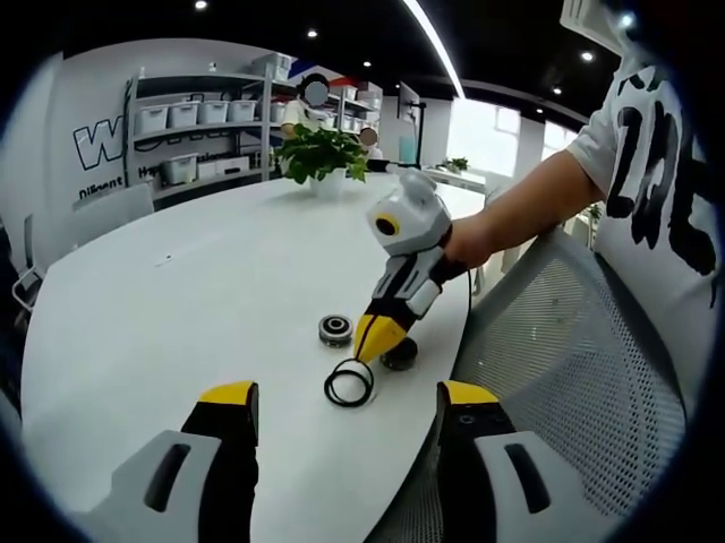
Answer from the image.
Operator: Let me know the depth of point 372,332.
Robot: Roughly 0.22 m
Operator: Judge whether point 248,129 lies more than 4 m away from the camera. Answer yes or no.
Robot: No
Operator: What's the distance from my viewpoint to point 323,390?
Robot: Roughly 0.22 m
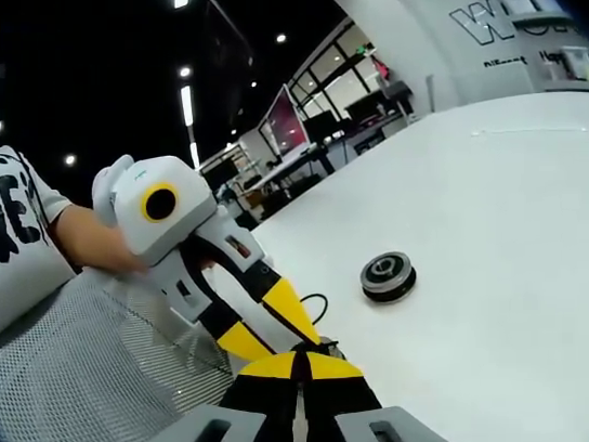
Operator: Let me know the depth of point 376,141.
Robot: Roughly 2.02 m
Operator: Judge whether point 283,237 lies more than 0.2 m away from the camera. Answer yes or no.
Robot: Yes
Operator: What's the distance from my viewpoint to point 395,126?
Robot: Roughly 2.03 m
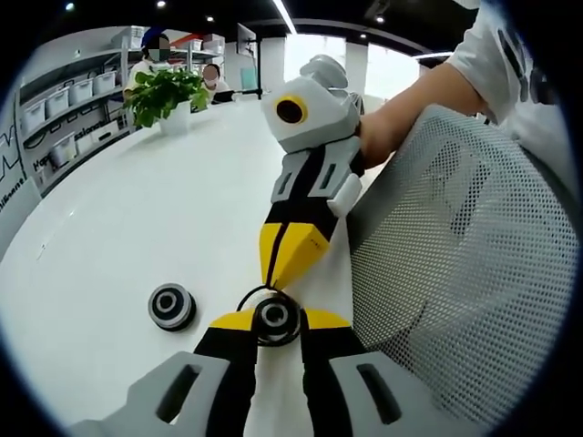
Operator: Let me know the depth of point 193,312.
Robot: Roughly 0.13 m
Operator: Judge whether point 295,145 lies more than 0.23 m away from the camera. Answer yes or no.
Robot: No
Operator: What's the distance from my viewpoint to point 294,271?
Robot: Roughly 0.12 m
